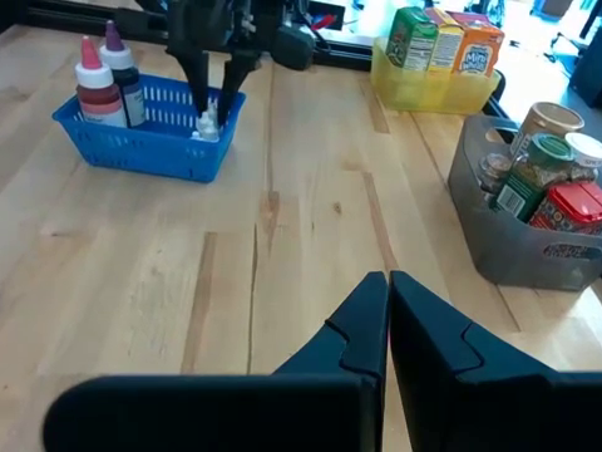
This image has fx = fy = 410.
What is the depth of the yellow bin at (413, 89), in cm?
65.3
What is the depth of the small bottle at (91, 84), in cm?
35.3
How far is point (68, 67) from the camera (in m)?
0.54
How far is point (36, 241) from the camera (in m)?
0.33
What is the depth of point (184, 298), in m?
0.32
